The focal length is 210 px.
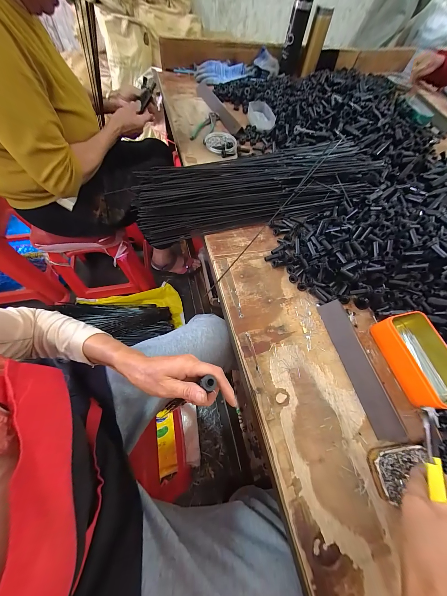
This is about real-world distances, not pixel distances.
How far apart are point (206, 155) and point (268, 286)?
1.481 ft

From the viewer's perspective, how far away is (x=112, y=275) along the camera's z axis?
1522mm

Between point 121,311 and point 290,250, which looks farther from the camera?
point 121,311

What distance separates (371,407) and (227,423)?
0.749 metres

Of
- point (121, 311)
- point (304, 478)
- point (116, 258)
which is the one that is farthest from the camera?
point (121, 311)

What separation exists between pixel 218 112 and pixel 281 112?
20.1 centimetres

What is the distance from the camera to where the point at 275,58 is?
822mm

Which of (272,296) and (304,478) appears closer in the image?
(304,478)

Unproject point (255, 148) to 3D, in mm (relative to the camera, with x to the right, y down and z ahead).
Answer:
(93, -439, 626)

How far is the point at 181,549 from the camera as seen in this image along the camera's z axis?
31.2 cm

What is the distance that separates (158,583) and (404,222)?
2.330ft

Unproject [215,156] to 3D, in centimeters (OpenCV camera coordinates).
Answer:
(-2.3, -40.1, 60.5)

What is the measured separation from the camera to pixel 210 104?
719 mm

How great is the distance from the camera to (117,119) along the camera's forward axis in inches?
23.83

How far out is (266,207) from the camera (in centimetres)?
48.4

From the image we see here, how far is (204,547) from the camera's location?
1.045 feet

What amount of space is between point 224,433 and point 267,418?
722 mm

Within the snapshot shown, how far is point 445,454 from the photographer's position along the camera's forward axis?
0.996ft

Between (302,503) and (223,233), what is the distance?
18.35 inches

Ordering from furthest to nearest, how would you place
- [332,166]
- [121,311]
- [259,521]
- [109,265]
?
1. [109,265]
2. [121,311]
3. [332,166]
4. [259,521]

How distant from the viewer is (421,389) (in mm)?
330

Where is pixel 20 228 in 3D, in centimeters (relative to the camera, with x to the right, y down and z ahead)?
(-113.0, -38.8, 118.7)
